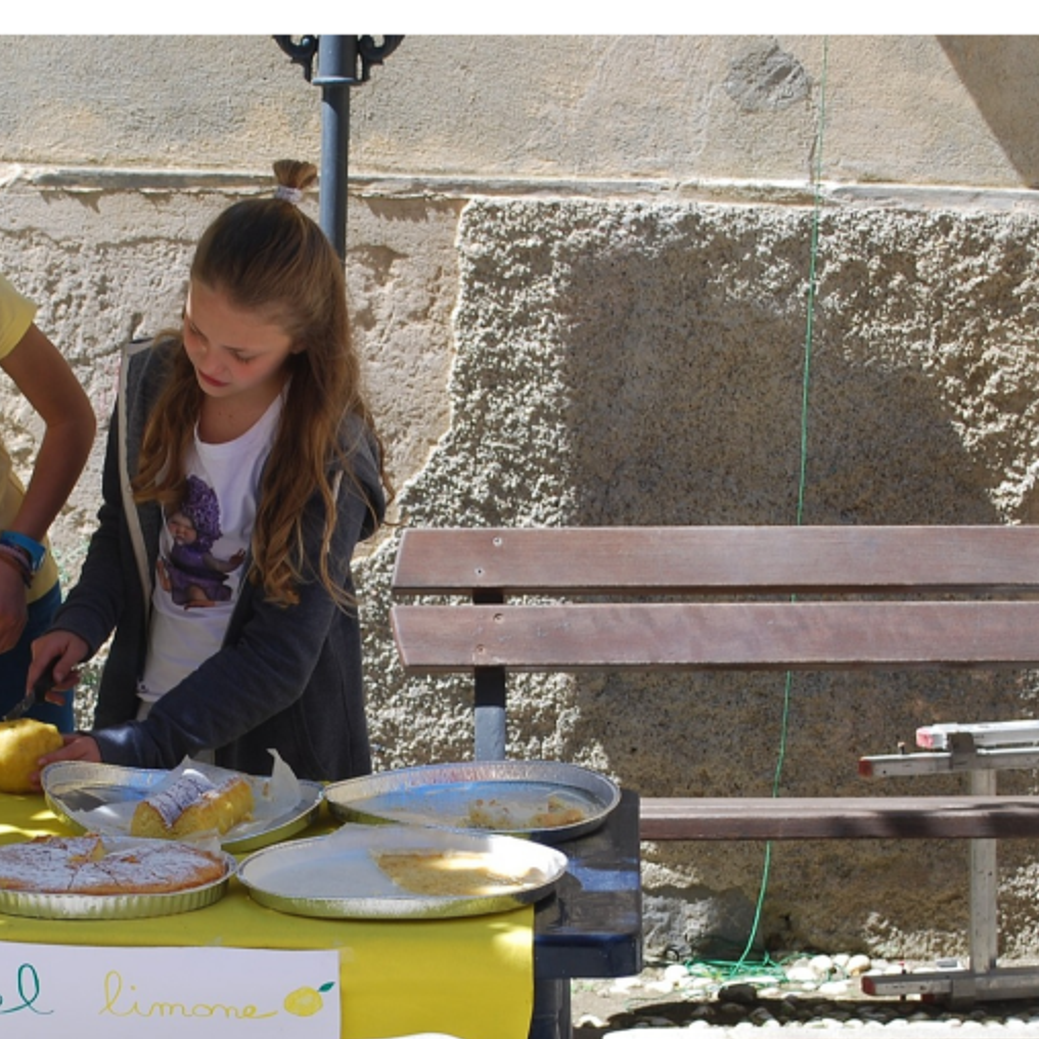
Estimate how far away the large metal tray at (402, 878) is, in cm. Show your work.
Edge pixels: (238, 872), (566, 872)
Actual size ≈ 34.4 cm
Apparent size = 566 − 238 = 328 px
Focal length ≈ 1730 px
Depth = focal length × actual size ÷ apparent size = 1730 × 34.4 ÷ 328 = 181.4 cm
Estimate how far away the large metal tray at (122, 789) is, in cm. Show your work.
Edge pixels: (44, 799), (311, 820)
Actual size ≈ 32.7 cm
Apparent size = √((311 − 44)² + (820 − 799)²) = 268 px
Depth = focal length × actual size ÷ apparent size = 1730 × 32.7 ÷ 268 = 211.1 cm
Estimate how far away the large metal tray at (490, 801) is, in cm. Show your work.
Edge pixels: (332, 783), (610, 812)
Actual size ≈ 35.4 cm
Apparent size = √((610 − 332)² + (812 − 783)²) = 280 px
Depth = focal length × actual size ÷ apparent size = 1730 × 35.4 ÷ 280 = 218.7 cm
